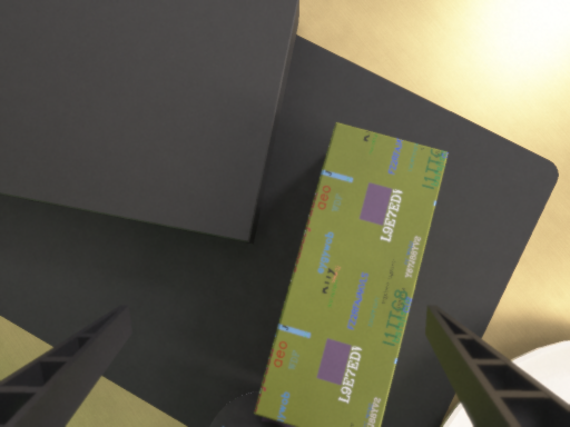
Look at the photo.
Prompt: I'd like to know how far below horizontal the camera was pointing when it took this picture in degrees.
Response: 83

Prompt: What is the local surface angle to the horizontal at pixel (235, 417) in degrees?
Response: 90

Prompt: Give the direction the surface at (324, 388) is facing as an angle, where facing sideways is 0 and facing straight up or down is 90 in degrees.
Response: 90

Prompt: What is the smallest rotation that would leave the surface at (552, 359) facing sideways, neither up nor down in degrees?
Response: 62

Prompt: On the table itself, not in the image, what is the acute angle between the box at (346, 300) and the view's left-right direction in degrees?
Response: 74

